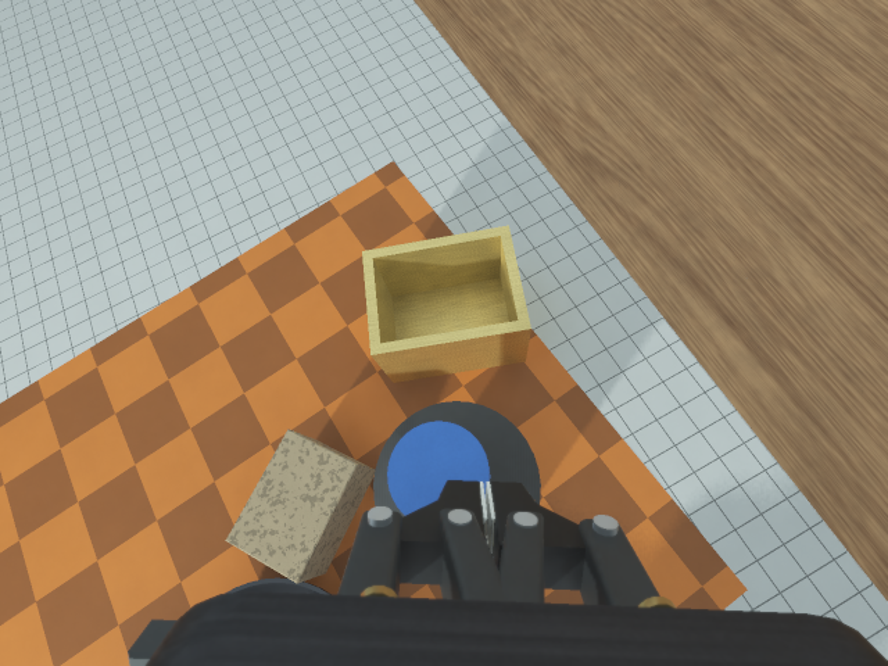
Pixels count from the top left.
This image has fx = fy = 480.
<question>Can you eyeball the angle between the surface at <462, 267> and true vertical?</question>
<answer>0°.</answer>
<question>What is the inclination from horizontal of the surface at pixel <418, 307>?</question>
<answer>0°.</answer>
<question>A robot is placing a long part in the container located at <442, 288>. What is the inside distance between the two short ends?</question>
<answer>0.086m.</answer>
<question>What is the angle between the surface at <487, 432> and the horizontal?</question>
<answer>62°.</answer>
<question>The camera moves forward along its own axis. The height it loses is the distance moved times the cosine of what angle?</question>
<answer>21°.</answer>
